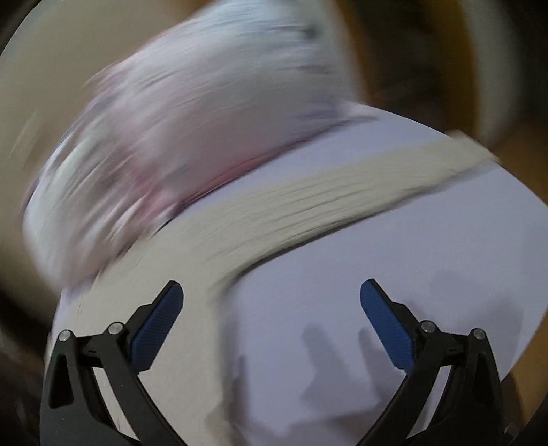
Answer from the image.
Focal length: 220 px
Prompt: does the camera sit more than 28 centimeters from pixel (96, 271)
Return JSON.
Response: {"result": true}

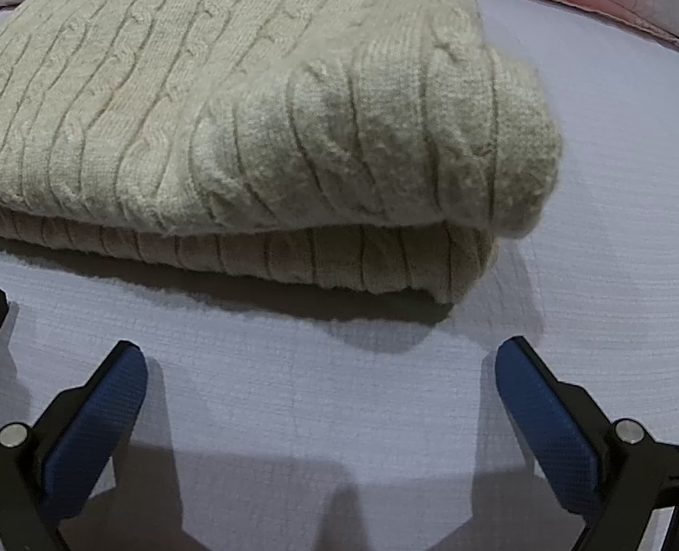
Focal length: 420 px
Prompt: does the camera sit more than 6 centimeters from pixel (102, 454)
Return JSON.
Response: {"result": true}

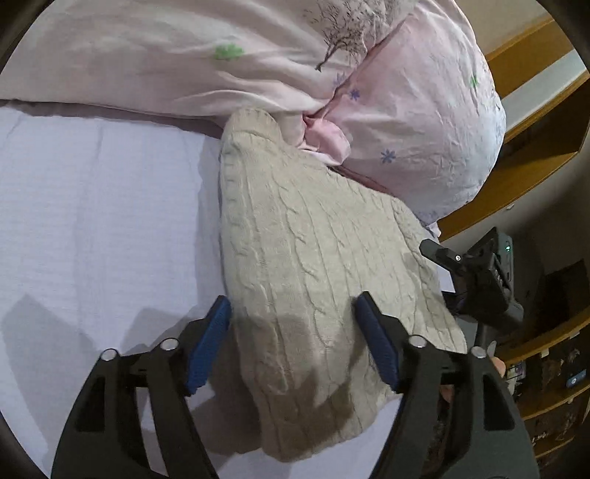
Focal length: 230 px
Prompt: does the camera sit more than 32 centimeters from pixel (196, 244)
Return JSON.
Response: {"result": false}

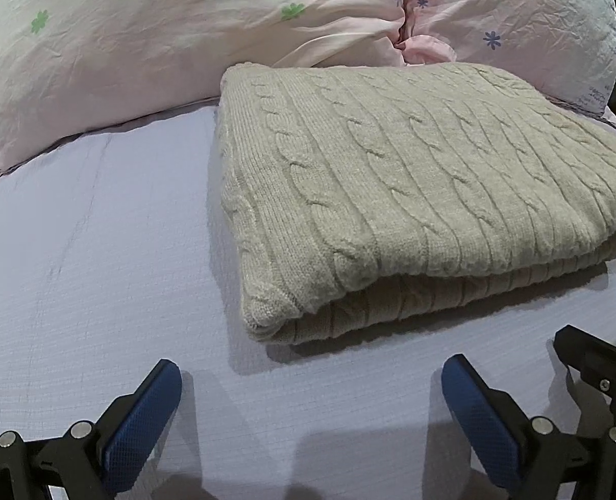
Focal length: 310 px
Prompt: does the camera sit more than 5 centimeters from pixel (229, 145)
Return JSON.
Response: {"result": true}

